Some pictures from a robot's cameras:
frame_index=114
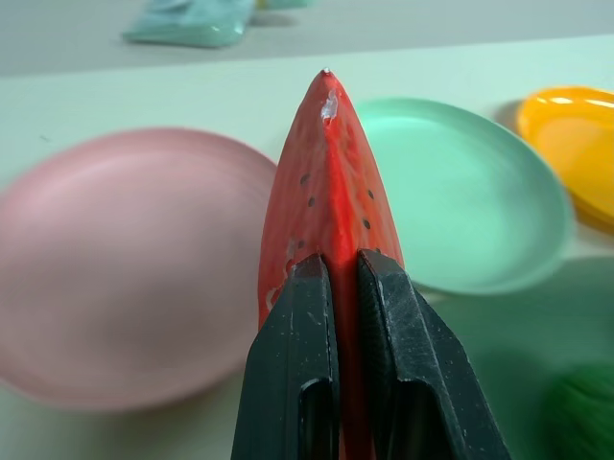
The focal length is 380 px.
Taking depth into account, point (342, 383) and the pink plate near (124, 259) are 20.7 centimetres apart.
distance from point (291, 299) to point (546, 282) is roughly 24.9 centimetres
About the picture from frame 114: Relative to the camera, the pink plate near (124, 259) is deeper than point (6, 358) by 4.9 centimetres.
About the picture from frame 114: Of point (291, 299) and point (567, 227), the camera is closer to point (291, 299).
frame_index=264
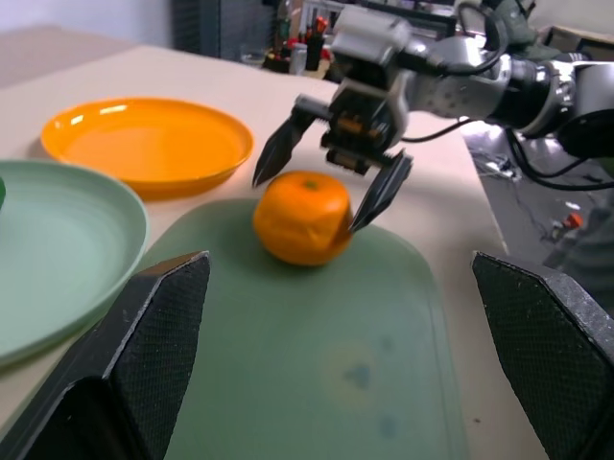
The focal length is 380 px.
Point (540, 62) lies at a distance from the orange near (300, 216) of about 26.4 centimetres.
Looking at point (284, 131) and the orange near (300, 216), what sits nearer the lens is the orange near (300, 216).
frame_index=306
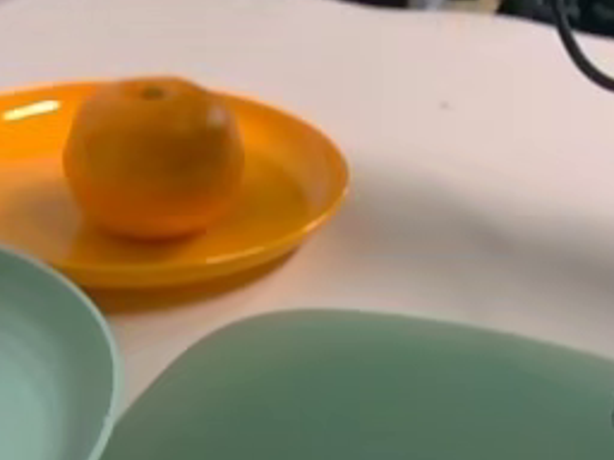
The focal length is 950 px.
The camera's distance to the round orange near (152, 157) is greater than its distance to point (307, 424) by 7.3 centimetres.
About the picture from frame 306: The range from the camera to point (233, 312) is 34.6 centimetres.
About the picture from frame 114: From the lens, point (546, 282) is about 25.6 centimetres away.
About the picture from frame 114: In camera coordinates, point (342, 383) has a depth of 7.4 centimetres.
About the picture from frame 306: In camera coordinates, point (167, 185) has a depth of 36.2 centimetres.
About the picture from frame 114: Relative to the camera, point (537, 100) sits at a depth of 37.4 centimetres.
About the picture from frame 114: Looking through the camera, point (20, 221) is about 24.3 centimetres away.
